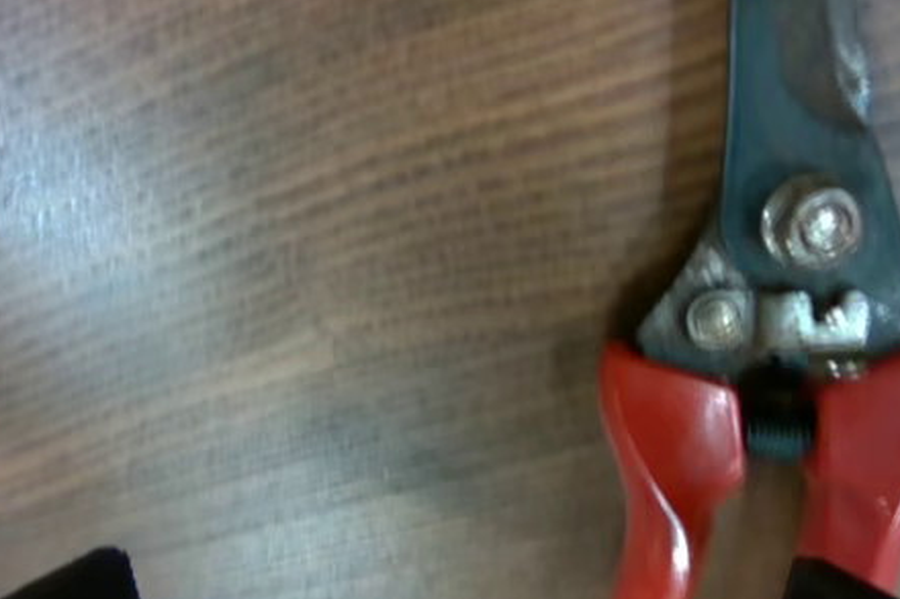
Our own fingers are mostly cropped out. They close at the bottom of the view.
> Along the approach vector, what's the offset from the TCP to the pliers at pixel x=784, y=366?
1.7cm
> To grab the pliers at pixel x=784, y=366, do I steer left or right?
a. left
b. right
b
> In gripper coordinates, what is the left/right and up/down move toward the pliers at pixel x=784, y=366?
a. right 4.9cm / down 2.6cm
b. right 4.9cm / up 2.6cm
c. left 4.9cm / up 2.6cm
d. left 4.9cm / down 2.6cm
b
